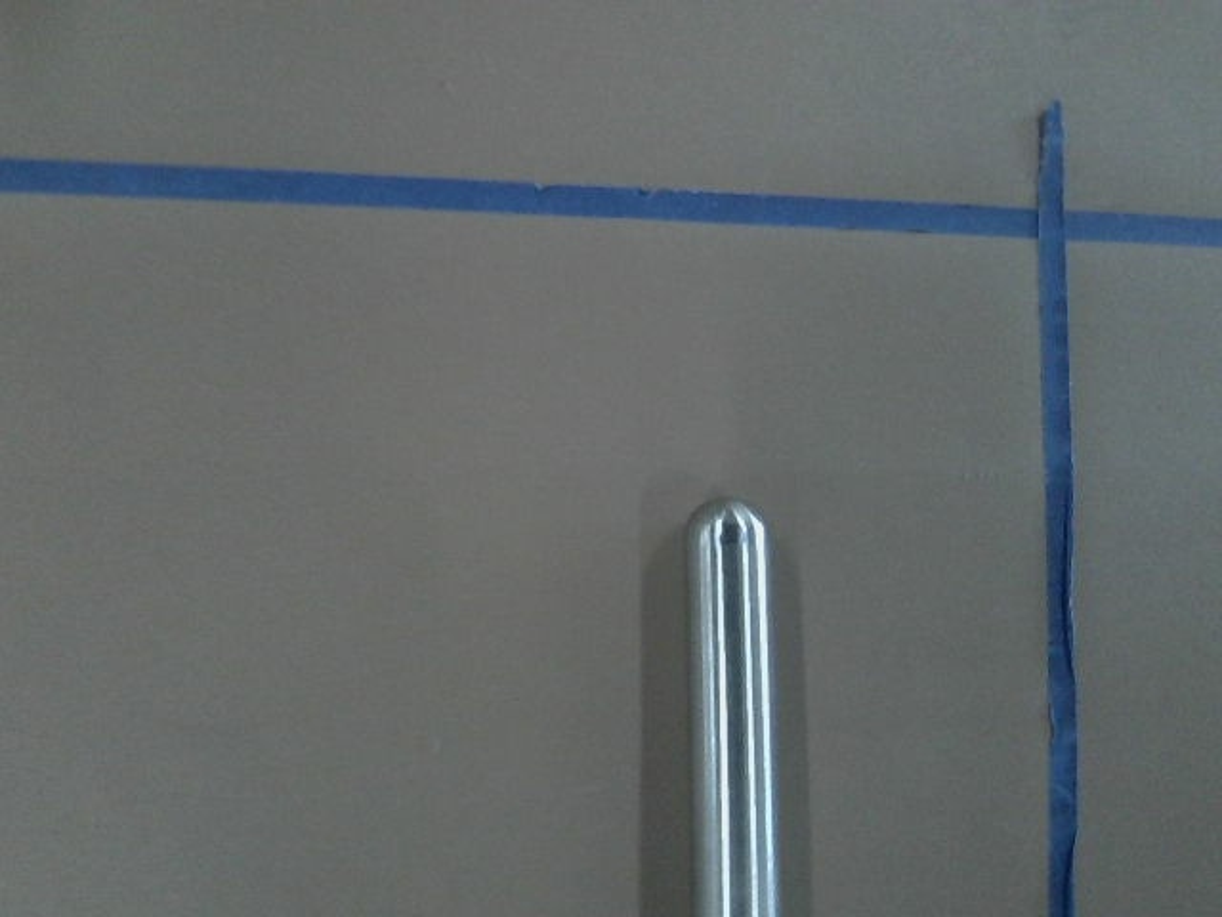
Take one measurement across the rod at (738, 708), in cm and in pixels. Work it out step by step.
Actual size ≈ 2.2 cm
Edge pixels: (693, 709), (771, 708)
Size in pixels = √((771 − 693)² + (709 − 708)²) = 78 px
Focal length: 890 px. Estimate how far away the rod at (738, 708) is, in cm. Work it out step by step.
Depth = focal length × actual size / size in pixels = 890 × 2.2 / 78 = 25.1 cm
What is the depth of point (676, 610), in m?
0.263
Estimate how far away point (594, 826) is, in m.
0.256
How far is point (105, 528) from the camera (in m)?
0.240
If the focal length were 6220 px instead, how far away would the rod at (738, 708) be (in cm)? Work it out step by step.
Depth = focal length × actual size / size in pixels = 6220 × 2.2 / 78 = 175.4 cm
